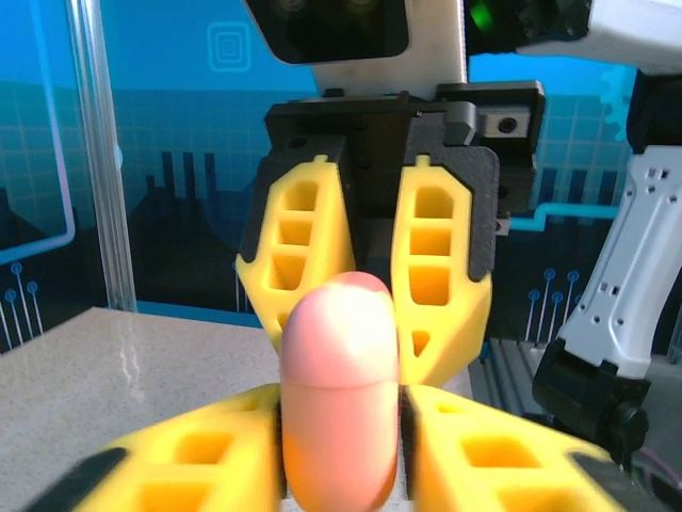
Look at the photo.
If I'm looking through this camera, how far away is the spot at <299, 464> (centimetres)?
I'd say 7.0 centimetres.

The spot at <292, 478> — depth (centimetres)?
I'd say 7.1 centimetres.

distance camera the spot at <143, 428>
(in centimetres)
I'd say 48.6 centimetres.

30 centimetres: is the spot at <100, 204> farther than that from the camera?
Yes.

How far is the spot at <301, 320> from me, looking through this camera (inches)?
I'd estimate 2.8 inches.

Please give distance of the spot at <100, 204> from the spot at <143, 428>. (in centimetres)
About 47.7 centimetres apart.

